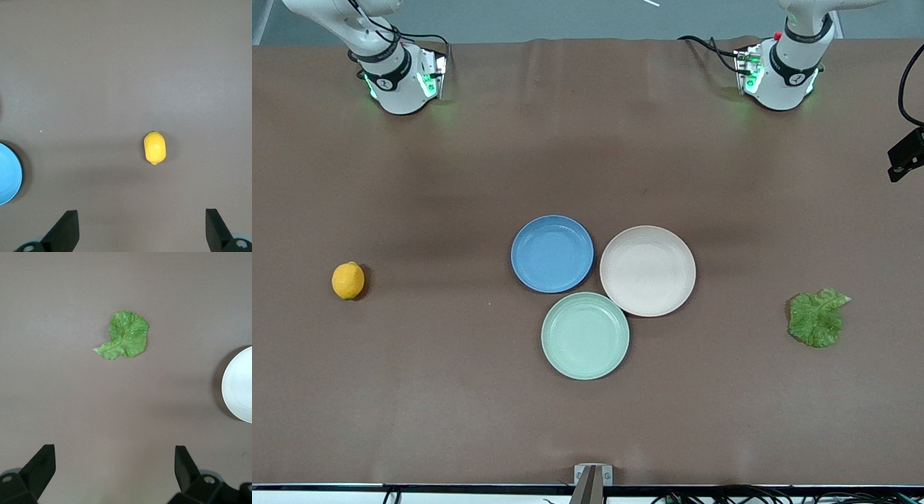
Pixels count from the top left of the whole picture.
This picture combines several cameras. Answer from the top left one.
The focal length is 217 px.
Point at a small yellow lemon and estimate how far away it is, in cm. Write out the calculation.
Location: (155, 147)
Opposite edges: (152, 131), (157, 163)
Size in pixels = sqrt((157 - 152)**2 + (163 - 131)**2) = 32 px
True size ~ 8.6 cm
Distance from the camera = focal length * true size / size in pixels = 217 * 8.6 / 32 = 58.3 cm
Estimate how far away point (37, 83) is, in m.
0.616
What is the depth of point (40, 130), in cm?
62.9
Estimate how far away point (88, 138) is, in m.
0.629
